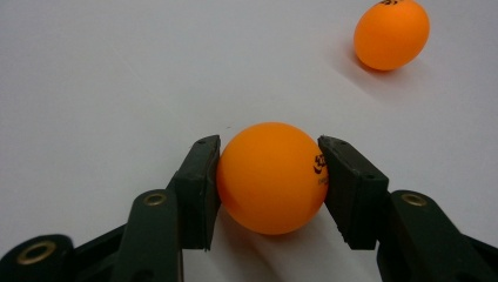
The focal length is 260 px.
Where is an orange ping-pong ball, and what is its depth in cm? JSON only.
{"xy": [271, 174], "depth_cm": 6.8}
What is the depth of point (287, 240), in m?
0.108
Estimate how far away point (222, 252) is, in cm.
10.3
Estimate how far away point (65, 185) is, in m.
0.111
